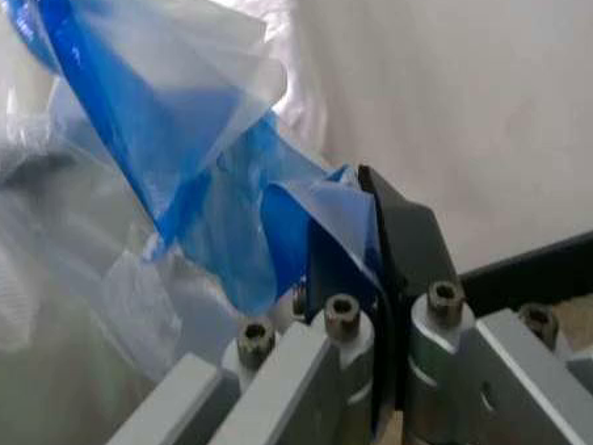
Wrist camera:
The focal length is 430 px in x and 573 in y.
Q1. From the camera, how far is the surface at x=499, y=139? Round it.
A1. around 17 inches

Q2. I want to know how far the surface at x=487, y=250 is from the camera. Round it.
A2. around 18 inches

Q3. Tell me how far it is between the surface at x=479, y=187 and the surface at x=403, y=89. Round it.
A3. around 4 inches

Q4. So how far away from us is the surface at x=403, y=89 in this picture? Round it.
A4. around 17 inches

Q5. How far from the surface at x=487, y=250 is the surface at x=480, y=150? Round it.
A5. around 3 inches

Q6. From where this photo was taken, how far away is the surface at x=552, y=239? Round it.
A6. around 17 inches

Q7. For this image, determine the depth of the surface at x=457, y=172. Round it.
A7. around 17 inches

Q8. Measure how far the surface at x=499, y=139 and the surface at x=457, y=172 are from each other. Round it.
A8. around 2 inches

